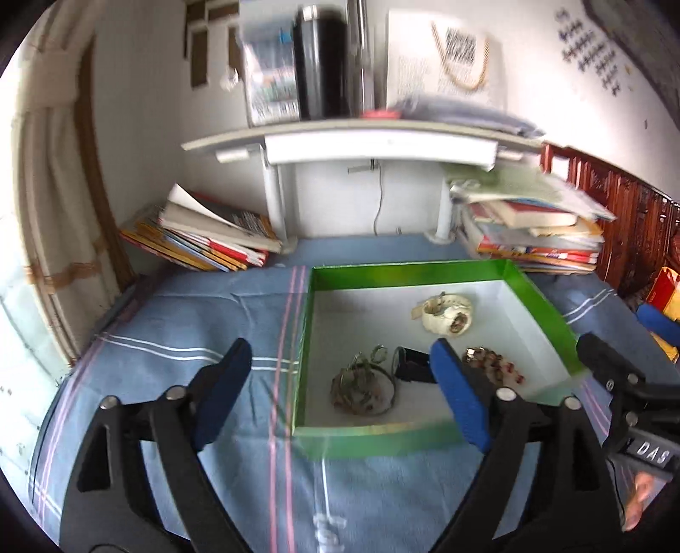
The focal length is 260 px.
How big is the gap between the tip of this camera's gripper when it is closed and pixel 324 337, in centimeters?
18.2

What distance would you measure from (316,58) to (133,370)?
461mm

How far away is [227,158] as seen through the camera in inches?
10.17

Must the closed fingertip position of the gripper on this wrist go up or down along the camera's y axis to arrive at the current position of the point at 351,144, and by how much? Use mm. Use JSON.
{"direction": "up", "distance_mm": 155}

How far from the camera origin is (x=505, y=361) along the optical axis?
242 mm

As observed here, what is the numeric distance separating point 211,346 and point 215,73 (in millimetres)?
519

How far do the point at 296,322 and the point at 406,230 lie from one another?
37.6cm

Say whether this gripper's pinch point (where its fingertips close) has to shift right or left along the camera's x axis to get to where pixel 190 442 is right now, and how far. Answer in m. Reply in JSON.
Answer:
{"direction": "left", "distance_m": 0.038}

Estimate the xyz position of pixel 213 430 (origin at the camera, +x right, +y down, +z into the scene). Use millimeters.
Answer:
(-40, 51, 64)

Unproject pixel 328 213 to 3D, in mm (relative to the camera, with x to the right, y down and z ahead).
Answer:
(-24, -125, 572)

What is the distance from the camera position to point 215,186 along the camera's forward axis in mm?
514

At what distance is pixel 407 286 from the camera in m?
0.33

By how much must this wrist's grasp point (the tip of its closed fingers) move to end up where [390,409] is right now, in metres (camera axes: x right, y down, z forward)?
(0.049, 0.099, 0.094)

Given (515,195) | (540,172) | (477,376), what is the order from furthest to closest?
1. (540,172)
2. (515,195)
3. (477,376)

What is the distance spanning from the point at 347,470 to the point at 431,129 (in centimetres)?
32.9

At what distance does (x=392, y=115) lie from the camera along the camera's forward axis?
0.29 meters

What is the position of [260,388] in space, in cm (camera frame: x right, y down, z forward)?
(-8.5, 12.7, 25.2)

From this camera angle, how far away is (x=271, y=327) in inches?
13.08

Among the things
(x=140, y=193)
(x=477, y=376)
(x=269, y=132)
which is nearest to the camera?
(x=477, y=376)

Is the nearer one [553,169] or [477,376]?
[477,376]

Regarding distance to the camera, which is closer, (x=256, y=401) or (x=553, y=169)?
(x=256, y=401)

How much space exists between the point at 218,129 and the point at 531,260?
671 mm

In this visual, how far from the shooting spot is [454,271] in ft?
1.05

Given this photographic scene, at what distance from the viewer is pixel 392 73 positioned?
0.33 metres

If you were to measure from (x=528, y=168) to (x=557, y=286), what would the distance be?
9.71 inches

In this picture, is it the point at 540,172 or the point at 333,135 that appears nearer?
the point at 333,135

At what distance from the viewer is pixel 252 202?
53.8 centimetres
